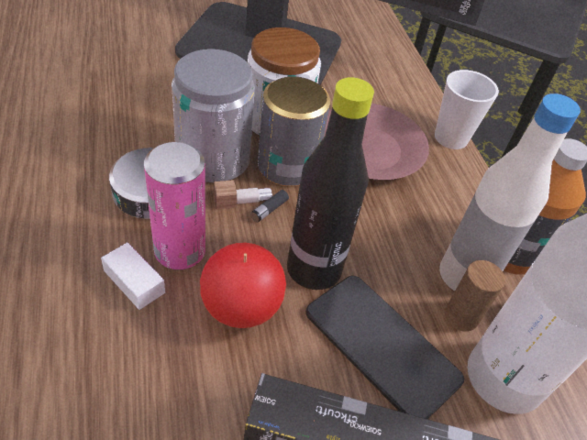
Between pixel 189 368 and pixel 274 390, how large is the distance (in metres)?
0.09

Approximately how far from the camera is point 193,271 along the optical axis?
0.60 meters

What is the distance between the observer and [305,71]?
678 millimetres

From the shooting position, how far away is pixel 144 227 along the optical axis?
2.079ft

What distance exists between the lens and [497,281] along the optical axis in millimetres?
543

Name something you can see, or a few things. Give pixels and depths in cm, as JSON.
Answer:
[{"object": "bottle", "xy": [580, 289], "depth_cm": 40.4}, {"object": "phone", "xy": [385, 347], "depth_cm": 55.9}, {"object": "cup", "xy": [461, 109], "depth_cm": 72.1}, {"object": "box", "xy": [133, 275], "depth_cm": 56.4}]

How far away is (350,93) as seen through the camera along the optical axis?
1.464 ft

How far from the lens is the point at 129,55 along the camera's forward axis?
0.84 metres

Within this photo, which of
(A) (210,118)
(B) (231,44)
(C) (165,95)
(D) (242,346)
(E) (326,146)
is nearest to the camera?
(E) (326,146)

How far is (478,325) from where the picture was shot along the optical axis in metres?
0.60

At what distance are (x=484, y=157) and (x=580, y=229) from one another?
1.66 metres

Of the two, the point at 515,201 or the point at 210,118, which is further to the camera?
the point at 210,118

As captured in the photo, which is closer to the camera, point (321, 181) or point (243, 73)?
point (321, 181)

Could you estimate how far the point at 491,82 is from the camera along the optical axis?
738 millimetres

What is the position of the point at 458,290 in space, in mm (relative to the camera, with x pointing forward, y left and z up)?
(568, -160, -68)

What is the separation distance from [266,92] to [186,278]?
0.714ft

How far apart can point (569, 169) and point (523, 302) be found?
16.5 cm

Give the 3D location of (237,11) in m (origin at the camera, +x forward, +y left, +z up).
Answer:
(0.927, 0.090, 0.331)
